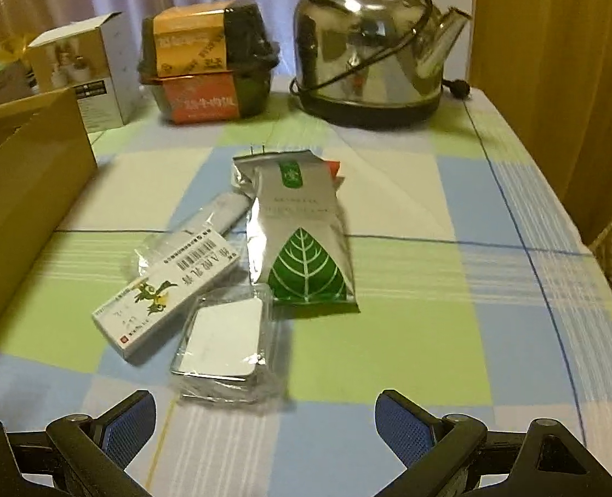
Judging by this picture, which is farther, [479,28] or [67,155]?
[479,28]

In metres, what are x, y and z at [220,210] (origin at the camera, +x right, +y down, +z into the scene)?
(-0.084, -0.038, 0.401)

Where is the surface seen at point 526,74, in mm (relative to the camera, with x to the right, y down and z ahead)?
(429, -344, 660)

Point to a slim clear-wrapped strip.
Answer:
(216, 214)

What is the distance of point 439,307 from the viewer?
12.41 inches

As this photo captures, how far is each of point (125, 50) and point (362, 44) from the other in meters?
0.384

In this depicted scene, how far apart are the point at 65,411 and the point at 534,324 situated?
372 millimetres

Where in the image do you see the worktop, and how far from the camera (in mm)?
(400, 356), 282 mm

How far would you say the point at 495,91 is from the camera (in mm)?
696

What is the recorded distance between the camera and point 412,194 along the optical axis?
431mm

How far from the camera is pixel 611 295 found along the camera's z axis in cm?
31.8

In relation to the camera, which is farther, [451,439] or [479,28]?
[479,28]

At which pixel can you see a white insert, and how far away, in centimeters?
(227, 351), 24.7 centimeters

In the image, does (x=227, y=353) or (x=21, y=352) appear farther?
(x=21, y=352)

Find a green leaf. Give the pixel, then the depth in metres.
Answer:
(298, 247), 0.322 metres

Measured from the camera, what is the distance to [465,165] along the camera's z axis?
1.578 feet

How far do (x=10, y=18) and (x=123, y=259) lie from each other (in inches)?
72.06

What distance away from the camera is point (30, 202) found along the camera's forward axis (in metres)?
0.358

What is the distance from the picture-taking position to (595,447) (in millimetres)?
211

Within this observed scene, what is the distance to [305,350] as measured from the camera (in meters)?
0.288

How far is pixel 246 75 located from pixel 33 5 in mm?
1556
